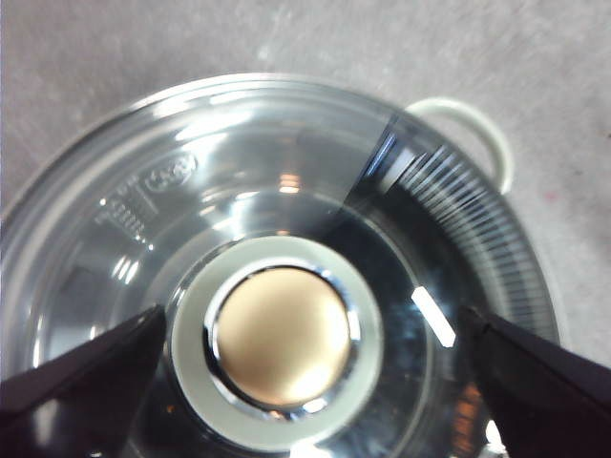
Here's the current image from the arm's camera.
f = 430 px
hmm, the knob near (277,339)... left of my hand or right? Left, judging by the image.
